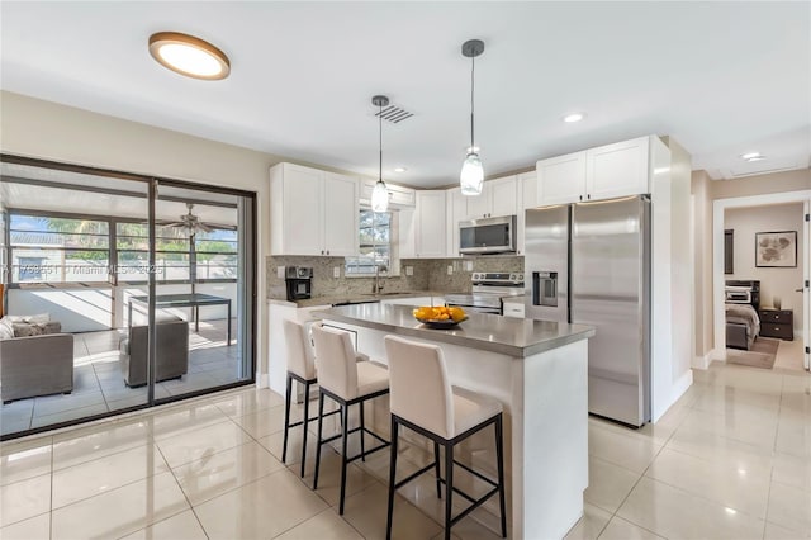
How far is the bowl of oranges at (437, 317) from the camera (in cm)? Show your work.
Edges: (413, 317), (467, 317)
Real size ≈ 31.8 cm
Apparent size = 467 - 413 = 54 px
Focal length ≈ 370 px
Depth = focal length · real size / apparent size = 370 · 31.8 / 54 = 217.9 cm
